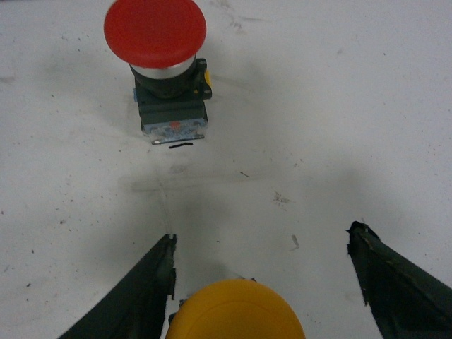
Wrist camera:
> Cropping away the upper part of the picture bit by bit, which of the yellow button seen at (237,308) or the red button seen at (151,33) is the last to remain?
The yellow button.
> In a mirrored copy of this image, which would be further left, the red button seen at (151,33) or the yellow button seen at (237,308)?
The yellow button.
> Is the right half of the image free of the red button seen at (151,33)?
Yes.
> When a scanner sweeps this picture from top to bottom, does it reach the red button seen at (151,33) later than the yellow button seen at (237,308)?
No.
